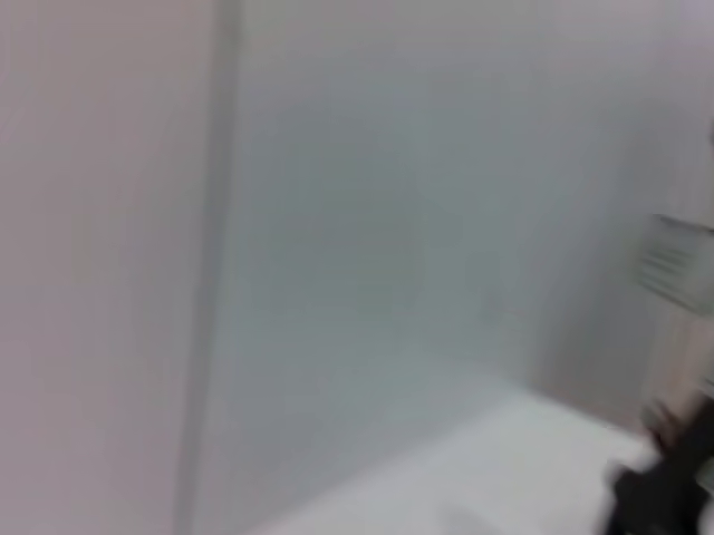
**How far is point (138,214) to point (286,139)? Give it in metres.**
approx. 0.115 metres

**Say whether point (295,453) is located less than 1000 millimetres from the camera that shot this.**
yes

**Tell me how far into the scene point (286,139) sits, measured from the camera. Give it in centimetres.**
approx. 43.7 centimetres

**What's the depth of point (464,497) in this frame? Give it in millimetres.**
approx. 603 millimetres

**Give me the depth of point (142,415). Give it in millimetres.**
approx. 401 millimetres

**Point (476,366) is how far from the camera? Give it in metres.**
approx. 0.733 metres

